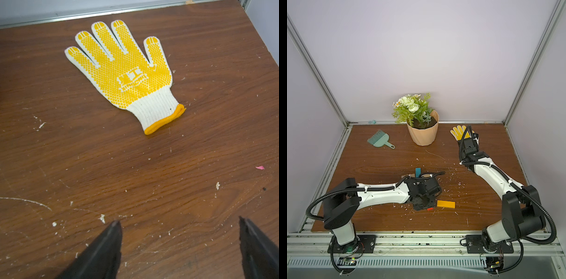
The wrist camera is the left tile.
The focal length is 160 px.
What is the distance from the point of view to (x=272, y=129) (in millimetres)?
232

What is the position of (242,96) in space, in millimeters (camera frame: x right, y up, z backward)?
(193, 76, -257)

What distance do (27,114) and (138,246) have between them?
0.794 ft

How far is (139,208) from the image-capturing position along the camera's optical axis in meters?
0.220

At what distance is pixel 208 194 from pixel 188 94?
161mm

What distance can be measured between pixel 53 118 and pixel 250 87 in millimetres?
343

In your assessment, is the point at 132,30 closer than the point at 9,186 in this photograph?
No

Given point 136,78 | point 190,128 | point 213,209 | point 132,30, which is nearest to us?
point 213,209

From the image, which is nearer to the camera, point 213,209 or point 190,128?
point 213,209

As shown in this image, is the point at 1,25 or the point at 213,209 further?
the point at 1,25

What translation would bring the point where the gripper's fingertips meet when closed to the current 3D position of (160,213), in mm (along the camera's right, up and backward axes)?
(7, -44, -122)

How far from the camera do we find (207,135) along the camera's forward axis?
0.241 m

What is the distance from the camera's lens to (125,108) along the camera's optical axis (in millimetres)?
262

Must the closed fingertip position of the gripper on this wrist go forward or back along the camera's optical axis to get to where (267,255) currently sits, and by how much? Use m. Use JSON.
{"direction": "back", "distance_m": 0.043}

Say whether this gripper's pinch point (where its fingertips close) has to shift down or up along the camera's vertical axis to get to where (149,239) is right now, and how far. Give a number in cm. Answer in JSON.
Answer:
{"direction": "down", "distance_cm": 7.1}

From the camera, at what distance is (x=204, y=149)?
235 millimetres

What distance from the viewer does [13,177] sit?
251mm

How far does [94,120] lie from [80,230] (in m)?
0.144

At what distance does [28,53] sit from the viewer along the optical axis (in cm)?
31.8

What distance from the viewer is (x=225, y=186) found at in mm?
214

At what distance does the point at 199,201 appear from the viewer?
8.37 inches

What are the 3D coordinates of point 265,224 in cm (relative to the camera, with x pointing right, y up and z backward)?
(18.2, -11.6, -19.1)

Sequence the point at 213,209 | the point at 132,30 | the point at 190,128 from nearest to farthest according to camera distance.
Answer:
the point at 213,209, the point at 190,128, the point at 132,30

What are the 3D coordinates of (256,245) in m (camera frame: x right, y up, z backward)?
(0.050, -0.043, -0.058)

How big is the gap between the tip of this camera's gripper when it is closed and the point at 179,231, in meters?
0.134

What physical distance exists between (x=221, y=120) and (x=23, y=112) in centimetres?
31.1

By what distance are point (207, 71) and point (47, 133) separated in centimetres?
28.5
